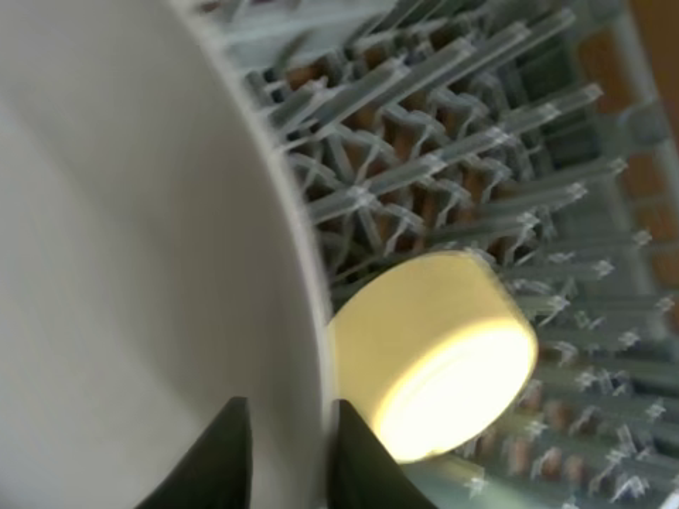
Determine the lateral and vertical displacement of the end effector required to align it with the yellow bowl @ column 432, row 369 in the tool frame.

Aligning the claw with the yellow bowl @ column 432, row 369 in the end effector's frame takes 6.5 cm to the right and 6.2 cm down.

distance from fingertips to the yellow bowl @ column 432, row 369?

Straight-line range from the fingertips to the yellow bowl @ column 432, row 369: 13.1 cm.

